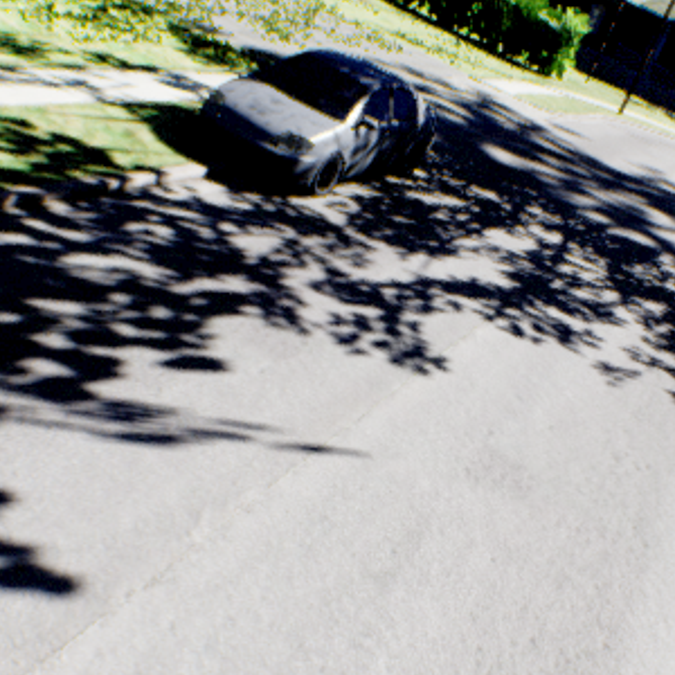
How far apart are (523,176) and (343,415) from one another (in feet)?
39.6

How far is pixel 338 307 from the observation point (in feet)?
28.7

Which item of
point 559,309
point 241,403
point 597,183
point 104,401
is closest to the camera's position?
point 104,401

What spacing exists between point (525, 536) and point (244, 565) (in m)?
2.51

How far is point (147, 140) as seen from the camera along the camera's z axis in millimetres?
11122

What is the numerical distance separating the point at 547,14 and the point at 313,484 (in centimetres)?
3458

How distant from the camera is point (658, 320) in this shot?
38.9 feet

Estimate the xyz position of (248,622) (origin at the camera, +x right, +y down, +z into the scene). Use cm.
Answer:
(-55, 185, 464)

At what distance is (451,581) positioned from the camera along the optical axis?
5.36 metres

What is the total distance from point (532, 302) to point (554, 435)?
3530 millimetres

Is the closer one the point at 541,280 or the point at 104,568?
the point at 104,568

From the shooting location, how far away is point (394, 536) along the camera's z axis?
5643 millimetres

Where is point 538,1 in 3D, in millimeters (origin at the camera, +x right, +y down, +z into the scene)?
(9706, -15561, 34809)

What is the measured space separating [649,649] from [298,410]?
3.71m

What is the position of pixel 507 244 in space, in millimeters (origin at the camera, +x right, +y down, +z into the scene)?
(3067, -1619, 12694)

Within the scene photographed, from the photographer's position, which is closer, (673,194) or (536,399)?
(536,399)

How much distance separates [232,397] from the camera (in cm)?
669

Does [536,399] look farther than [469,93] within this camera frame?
No

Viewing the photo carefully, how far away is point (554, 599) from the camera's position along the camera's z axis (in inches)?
215

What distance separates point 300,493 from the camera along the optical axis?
5810mm

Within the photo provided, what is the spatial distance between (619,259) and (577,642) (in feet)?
34.7

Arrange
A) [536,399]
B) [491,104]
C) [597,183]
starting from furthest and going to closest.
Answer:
1. [491,104]
2. [597,183]
3. [536,399]

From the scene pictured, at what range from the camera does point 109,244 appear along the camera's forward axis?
848 cm
